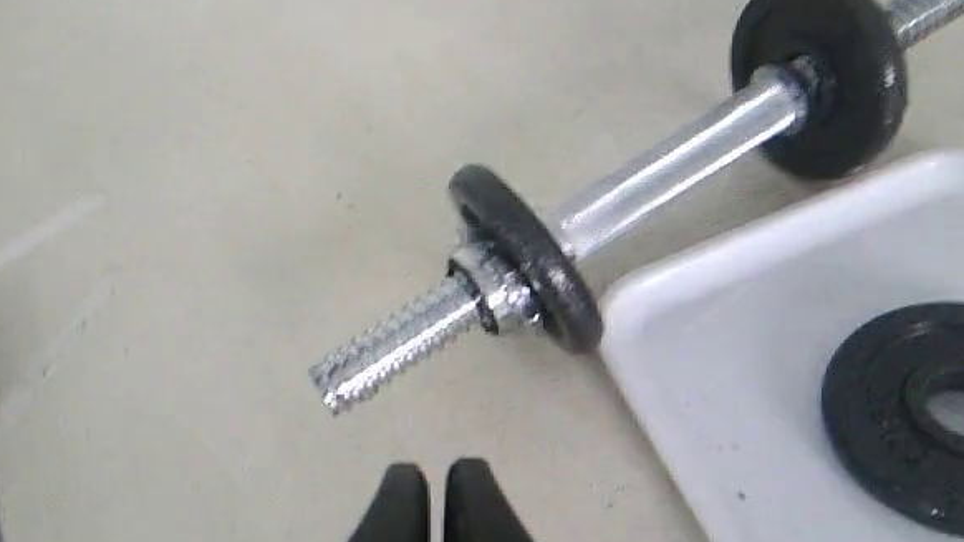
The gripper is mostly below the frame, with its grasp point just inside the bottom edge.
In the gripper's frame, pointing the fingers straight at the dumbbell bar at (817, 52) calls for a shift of 166 mm right and 48 mm up.
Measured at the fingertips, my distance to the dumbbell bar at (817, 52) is 317 mm.
